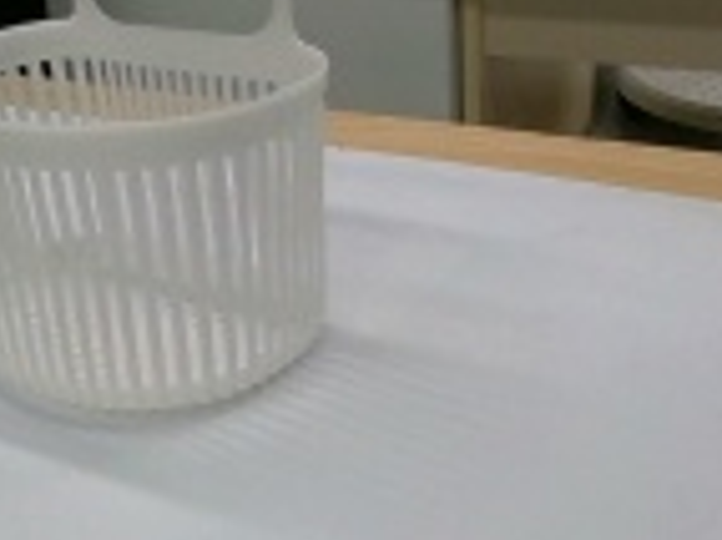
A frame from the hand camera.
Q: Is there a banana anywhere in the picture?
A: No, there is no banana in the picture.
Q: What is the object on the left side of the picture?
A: It is a white plastic basket with vertical slats and a handle.
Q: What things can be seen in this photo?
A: A white slatted plastic basket with a handle, a white sheet covering a table with a wooden edge, and some blurry furniture-like shapes in the background.
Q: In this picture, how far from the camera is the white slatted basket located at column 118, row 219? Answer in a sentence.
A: The estimated depth of the white slatted basket located at column 118, row 219 from the camera is 29.0 centimeters.
